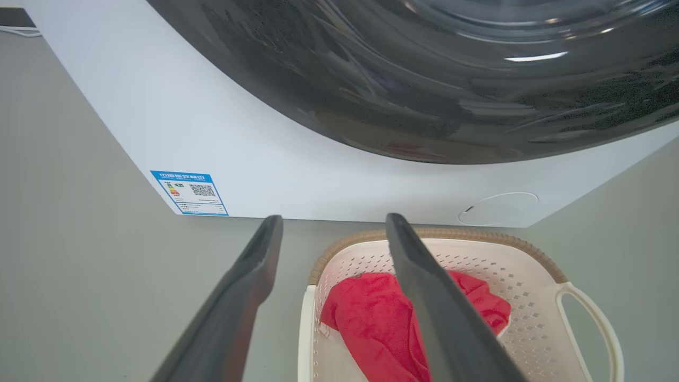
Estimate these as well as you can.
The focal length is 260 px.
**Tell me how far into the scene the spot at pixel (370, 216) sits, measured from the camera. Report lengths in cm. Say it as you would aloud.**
Forty centimetres.

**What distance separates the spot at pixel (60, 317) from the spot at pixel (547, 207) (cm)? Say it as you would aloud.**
Seventy centimetres.

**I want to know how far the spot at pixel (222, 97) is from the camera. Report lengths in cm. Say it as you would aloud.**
Twenty-two centimetres.

